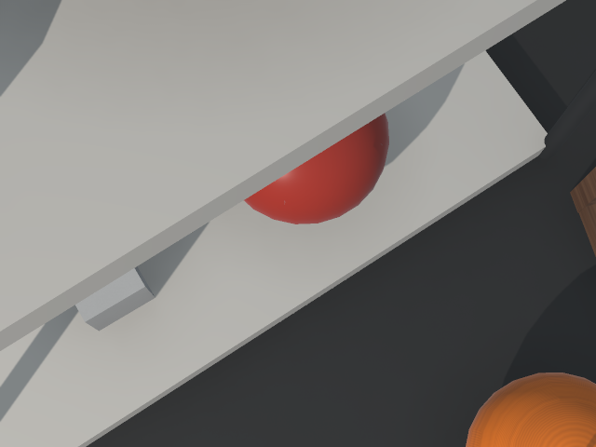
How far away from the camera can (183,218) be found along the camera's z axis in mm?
236

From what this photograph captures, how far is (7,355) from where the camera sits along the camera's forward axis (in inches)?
18.83

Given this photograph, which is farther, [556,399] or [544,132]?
[544,132]

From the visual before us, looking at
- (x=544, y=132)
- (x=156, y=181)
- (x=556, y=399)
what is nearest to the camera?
(x=156, y=181)

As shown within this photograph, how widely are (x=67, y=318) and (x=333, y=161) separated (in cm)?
16.2

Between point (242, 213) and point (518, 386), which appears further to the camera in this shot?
point (242, 213)

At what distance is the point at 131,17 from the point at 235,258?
0.252 m

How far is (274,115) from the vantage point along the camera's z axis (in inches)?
9.51

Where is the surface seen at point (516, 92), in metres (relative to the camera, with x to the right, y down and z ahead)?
(0.116, -0.070, 0.511)

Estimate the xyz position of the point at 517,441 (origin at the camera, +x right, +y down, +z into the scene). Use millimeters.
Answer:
(95, 95, 415)

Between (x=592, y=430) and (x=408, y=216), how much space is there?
14.3 cm

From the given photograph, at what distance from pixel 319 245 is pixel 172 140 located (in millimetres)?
257

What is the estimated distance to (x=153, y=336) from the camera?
0.480 m

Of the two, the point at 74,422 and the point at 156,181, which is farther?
the point at 74,422

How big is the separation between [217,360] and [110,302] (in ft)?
0.226

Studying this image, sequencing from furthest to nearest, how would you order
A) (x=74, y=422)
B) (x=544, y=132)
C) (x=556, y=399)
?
1. (x=544, y=132)
2. (x=74, y=422)
3. (x=556, y=399)

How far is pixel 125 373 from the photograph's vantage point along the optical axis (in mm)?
476

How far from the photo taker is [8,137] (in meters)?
0.240

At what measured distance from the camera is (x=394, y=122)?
507 mm

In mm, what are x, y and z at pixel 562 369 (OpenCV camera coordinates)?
(136, 75, 492)

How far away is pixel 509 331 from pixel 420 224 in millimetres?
73

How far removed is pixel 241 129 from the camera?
24.1 centimetres

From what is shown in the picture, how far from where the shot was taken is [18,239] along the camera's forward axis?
234 mm
